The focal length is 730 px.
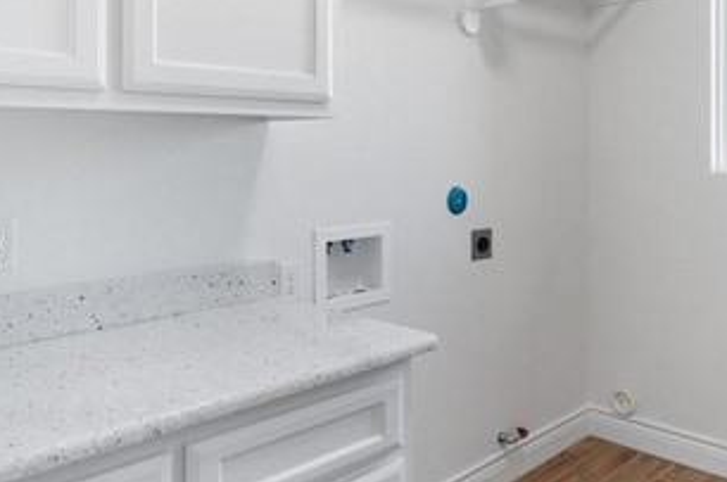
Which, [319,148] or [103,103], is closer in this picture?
[103,103]

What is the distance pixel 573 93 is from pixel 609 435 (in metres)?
1.45

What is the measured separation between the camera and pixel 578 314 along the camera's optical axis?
3.04 metres

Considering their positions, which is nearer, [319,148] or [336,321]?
[336,321]

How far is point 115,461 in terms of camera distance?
1.20 metres

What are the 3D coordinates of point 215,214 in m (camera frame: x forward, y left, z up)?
(1.92, 0.36, 0.07)

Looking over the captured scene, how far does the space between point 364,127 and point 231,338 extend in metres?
0.84

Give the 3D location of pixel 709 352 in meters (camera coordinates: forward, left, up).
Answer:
(2.69, -1.33, -0.43)

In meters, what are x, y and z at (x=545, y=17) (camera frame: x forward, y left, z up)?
(2.74, -0.72, 0.89)

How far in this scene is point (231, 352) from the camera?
152 cm

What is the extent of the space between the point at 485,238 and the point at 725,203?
93 centimetres

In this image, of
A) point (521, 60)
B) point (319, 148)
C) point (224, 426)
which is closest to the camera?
point (224, 426)

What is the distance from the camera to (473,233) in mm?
2575

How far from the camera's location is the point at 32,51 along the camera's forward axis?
51.8 inches

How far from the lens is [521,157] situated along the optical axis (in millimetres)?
2717

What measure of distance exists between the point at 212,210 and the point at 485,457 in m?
1.42

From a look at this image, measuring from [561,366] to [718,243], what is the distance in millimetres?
821

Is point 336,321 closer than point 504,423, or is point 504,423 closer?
point 336,321

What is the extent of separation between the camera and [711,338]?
105 inches

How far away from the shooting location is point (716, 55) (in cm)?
254

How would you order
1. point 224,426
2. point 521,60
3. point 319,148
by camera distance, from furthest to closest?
point 521,60 → point 319,148 → point 224,426

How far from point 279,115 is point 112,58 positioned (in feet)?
1.24

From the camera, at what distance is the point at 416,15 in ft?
7.54
